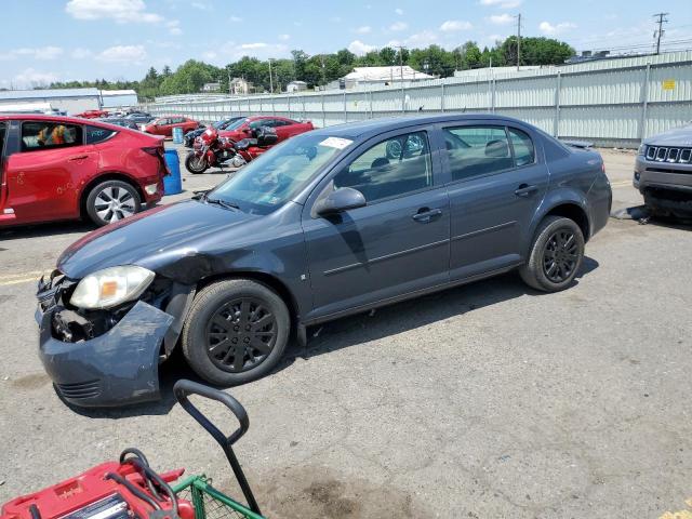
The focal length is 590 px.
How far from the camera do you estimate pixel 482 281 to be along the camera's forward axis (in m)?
5.64

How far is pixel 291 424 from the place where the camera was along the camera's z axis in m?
3.36

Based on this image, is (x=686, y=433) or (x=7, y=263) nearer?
(x=686, y=433)

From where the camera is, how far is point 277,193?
421 cm

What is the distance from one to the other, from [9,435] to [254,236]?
182cm

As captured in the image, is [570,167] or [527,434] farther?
[570,167]

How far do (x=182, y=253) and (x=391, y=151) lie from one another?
5.68 ft

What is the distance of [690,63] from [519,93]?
5944mm

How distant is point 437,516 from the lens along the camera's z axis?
260 centimetres

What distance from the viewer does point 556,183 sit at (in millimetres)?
5027

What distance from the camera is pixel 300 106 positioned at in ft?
113

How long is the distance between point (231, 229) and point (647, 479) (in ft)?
8.83

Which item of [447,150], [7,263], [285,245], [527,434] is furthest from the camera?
[7,263]

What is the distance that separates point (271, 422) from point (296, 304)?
0.85 metres

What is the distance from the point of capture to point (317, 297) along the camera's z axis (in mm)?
4004

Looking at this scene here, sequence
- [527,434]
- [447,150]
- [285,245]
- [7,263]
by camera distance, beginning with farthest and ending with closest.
1. [7,263]
2. [447,150]
3. [285,245]
4. [527,434]

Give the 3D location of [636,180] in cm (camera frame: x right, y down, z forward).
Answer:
(384, -105, 778)

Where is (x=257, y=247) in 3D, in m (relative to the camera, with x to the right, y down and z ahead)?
(-0.57, -0.08, 3.77)

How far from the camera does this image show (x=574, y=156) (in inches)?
208

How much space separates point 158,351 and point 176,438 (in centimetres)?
50

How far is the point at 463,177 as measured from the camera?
4594 mm

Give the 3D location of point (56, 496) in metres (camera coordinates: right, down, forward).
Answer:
(-0.95, 0.78, 1.93)

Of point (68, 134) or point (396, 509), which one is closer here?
point (396, 509)
